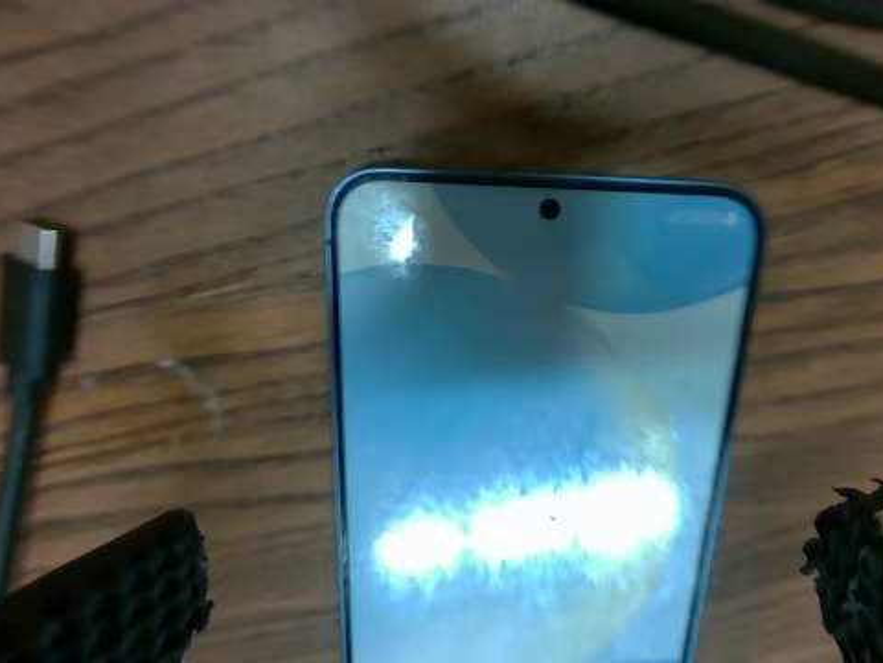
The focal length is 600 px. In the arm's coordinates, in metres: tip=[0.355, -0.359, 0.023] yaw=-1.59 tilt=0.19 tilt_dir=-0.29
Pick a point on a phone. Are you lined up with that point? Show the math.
Phone: at (539, 424)
Where the gripper would land: (483, 476)
Offset right in the picture ~ 0.011 m
Offset up in the picture ~ 0.011 m
Picture right, in the arm's axes = (cos(yaw), sin(yaw)) = (cos(-1.59), sin(-1.59)) = (-0.019, -1.000)
Picture up, in the arm's axes = (-sin(yaw), cos(yaw)) = (1.000, -0.019)
Move = offset right * picture right + offset up * picture up = 0.011 * (-0.019, -1.000) + 0.011 * (1.000, -0.019) = (0.011, -0.011) m
New position = tip + move = (0.355, -0.359) + (0.011, -0.011) = (0.366, -0.370) m
Length of the move = sqrt(0.011**2 + (-0.011)**2) = 0.016 m
Lined up (within 0.02 m)? 0.016 < 0.02, so yes
